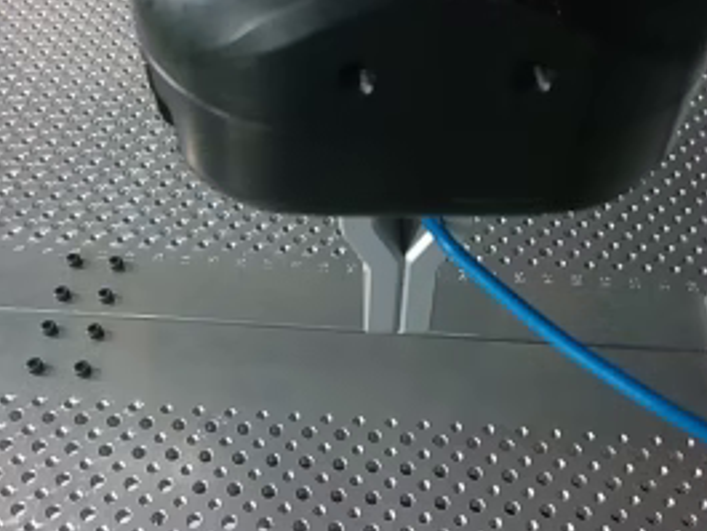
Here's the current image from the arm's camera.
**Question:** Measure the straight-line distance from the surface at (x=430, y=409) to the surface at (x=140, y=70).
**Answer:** roughly 41.7 cm

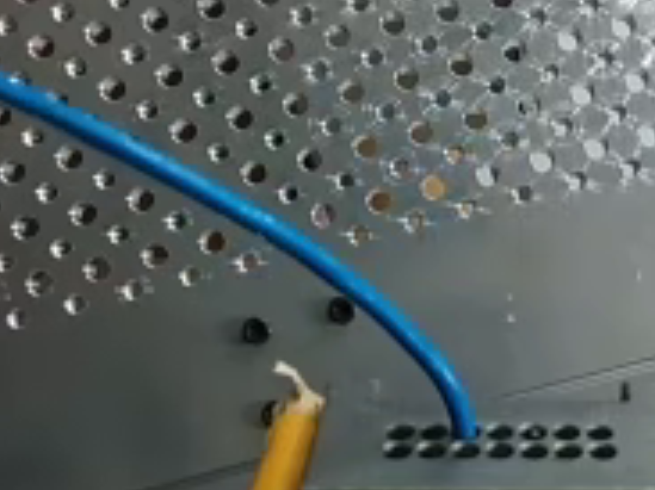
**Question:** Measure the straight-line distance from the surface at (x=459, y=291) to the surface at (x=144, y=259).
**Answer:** roughly 11.0 cm

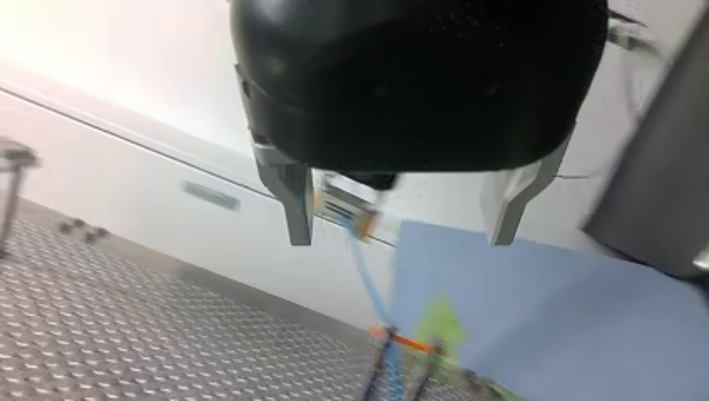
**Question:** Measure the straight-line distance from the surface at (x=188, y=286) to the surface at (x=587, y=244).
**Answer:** roughly 106.2 cm

